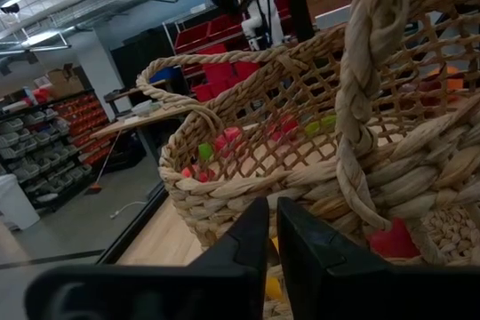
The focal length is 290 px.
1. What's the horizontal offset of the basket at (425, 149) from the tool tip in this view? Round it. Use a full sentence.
The TCP must translate sideways to align with the basket at (425, 149), by 5 centimeters right.
